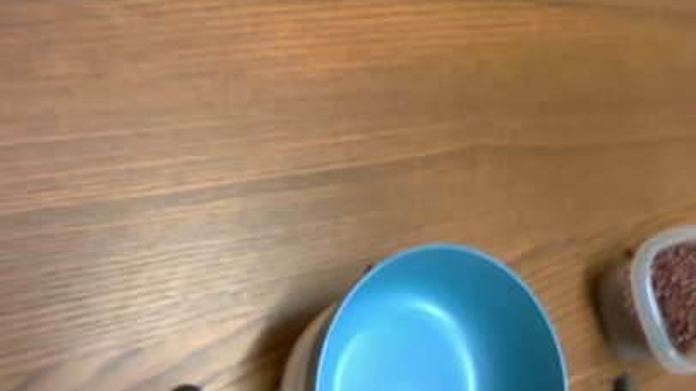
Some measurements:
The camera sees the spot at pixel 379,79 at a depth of 47.1 centimetres.
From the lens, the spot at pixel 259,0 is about 44.7 centimetres away.
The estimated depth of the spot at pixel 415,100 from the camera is 47.9 centimetres.
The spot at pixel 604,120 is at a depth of 57.8 centimetres.
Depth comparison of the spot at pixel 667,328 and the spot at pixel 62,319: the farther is the spot at pixel 667,328.
